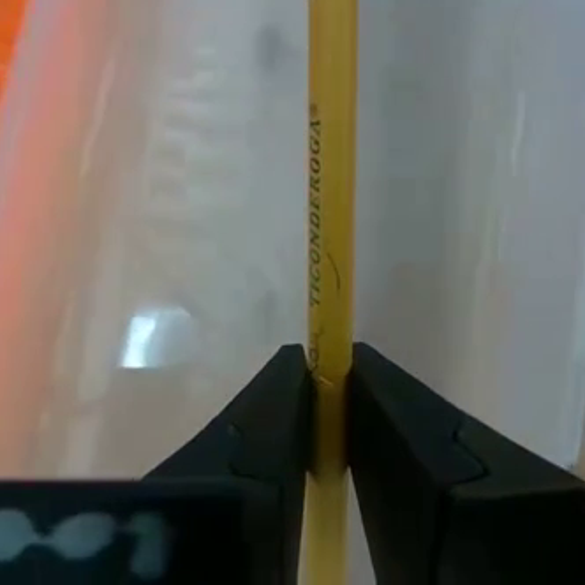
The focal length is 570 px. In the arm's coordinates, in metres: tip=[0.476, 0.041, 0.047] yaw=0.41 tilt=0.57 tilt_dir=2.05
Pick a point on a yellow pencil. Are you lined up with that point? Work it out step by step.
Yellow pencil: pixel (326, 199)
Where the gripper would land: (325, 381)
Offset right in the image ≈ -0.001 m
Offset up in the image ≈ 0.025 m
Image right, in the arm's axes = (cos(yaw), sin(yaw)) = (cos(0.41), sin(0.41)) = (0.917, 0.399)
Image up, in the arm's axes = (-sin(yaw), cos(yaw)) = (-0.399, 0.917)
Move = offset right × image right + offset up × image up = -0.001 × (0.917, 0.399) + 0.025 × (-0.399, 0.917) = (-0.011, 0.023) m
New position = tip + move = (0.476, 0.041) + (-0.011, 0.023) = (0.465, 0.064) m
Length of the move = √((-0.011)² + 0.023²) = 0.025 m
Lined up (within 0.02 m)? 0.025 ≥ 0.02, so no
